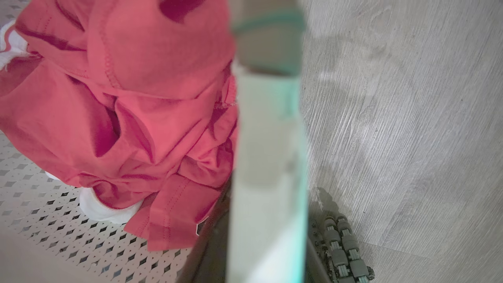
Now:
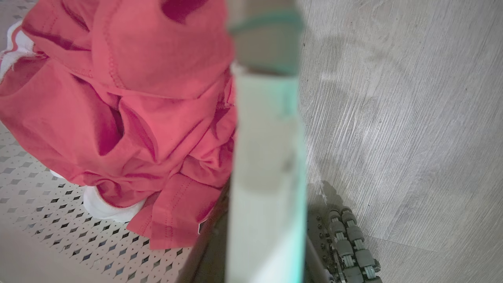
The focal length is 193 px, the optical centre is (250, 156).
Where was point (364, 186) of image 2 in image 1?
[360, 193]
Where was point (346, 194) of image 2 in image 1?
[341, 201]
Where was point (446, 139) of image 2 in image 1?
[441, 149]
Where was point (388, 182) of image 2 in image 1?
[383, 190]
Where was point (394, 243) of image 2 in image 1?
[388, 249]
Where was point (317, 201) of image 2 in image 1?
[313, 207]
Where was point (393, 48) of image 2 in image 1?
[390, 58]
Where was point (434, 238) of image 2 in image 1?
[428, 245]
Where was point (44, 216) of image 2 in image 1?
[40, 218]
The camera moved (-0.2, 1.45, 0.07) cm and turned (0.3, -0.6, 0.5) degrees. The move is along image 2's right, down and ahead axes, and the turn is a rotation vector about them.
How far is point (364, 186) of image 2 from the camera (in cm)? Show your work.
In image 1: (360, 193)
Lens distortion: small
Corrected for the turn = (360, 193) rotated by (-0.3, 0.6, -0.5) degrees = (363, 193)
Disparity in y = 193 − 186 = 7 px, too small to triangulate
Estimated depth ≈ 35.9 cm
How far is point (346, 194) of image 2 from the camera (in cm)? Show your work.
In image 1: (341, 201)
Lens distortion: small
Corrected for the turn = (341, 201) rotated by (-0.3, 0.6, -0.5) degrees = (344, 201)
Disparity in y = 201 − 194 = 7 px, too small to triangulate
Estimated depth ≈ 37.5 cm
